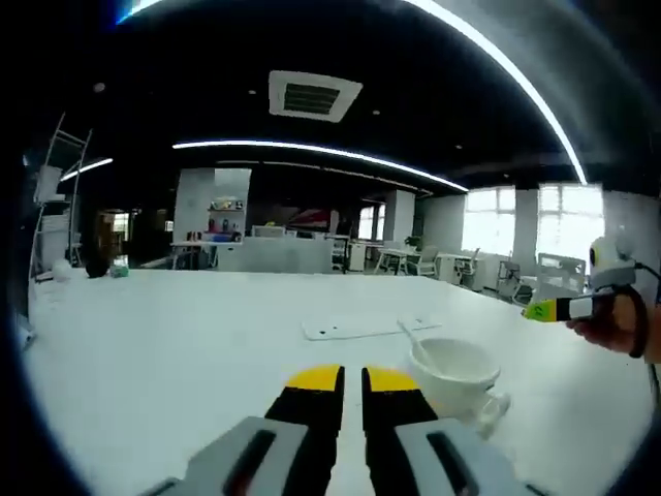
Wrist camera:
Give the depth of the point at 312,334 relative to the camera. 15.5 in
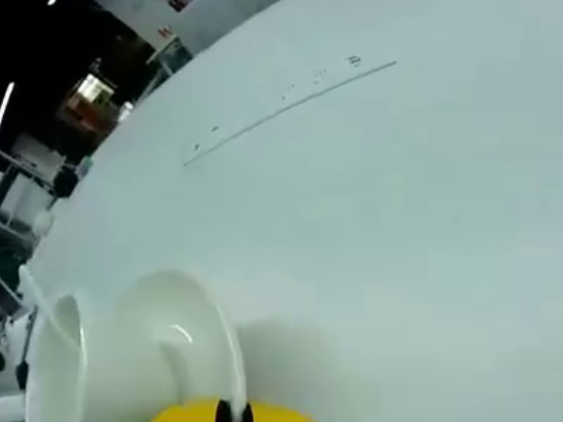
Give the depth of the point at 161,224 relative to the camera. 13.5 in
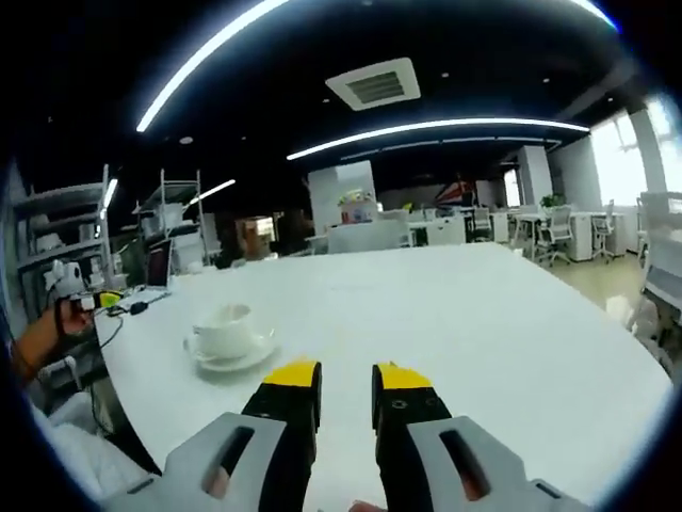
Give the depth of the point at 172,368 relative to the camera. 10.0 in
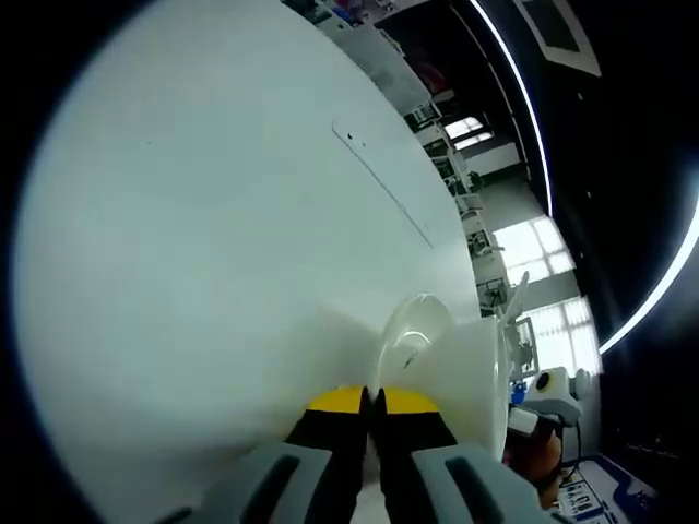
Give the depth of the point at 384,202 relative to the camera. 12.3 in
